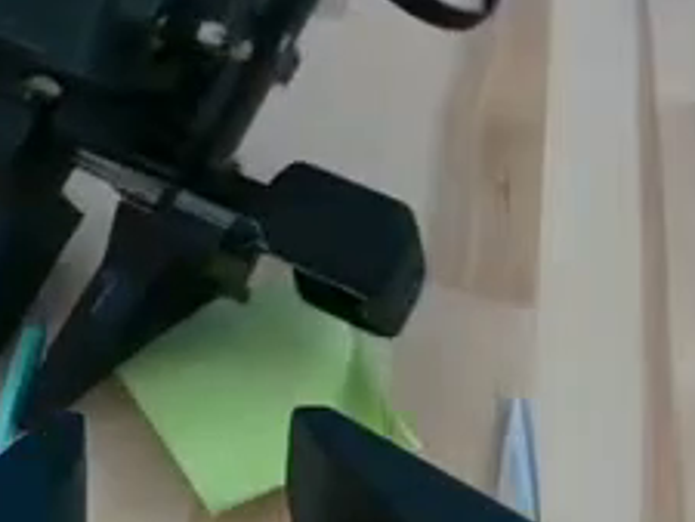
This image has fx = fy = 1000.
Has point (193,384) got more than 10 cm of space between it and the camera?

Yes.

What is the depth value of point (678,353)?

35.9 cm.

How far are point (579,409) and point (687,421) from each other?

3.2 cm.

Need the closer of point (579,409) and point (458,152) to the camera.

Point (579,409).

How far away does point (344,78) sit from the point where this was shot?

44.1 cm.

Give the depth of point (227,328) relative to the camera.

32.4 cm.

